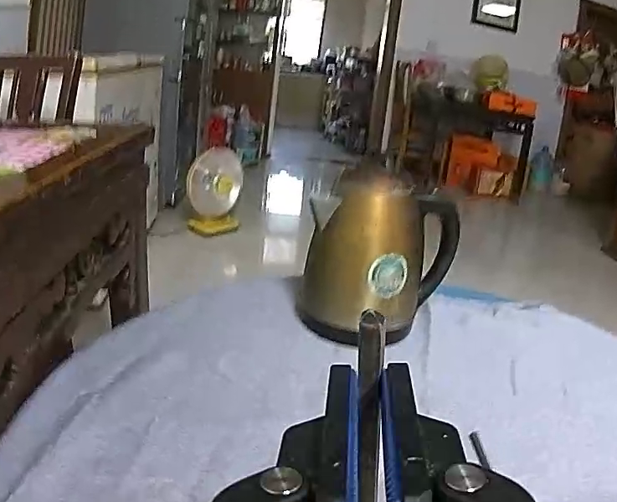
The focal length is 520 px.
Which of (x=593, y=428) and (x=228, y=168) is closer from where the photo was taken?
(x=593, y=428)

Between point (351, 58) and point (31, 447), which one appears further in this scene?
point (351, 58)

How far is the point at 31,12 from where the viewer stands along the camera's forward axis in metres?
2.01

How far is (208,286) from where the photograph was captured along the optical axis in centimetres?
213.5

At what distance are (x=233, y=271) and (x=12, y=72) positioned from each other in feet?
4.35

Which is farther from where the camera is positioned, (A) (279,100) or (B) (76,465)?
(A) (279,100)

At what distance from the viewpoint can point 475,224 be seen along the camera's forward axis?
132.87 inches

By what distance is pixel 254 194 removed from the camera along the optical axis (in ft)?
11.19

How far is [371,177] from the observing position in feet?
2.06

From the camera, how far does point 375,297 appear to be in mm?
623

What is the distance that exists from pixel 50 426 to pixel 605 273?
10.067ft

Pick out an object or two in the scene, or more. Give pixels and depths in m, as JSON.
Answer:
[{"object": "pale blue cloth", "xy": [161, 427], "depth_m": 0.466}, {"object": "brass-coloured electric kettle", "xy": [372, 262], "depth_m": 0.616}]

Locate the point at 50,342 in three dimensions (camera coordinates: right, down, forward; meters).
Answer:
(-0.310, 0.108, 0.555)

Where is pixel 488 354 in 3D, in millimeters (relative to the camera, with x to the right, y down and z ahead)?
(237, 139, 643)

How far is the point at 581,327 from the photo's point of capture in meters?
0.73

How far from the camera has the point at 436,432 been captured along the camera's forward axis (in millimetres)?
93

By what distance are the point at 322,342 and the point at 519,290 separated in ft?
6.68

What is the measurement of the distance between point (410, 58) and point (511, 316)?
4.22 meters
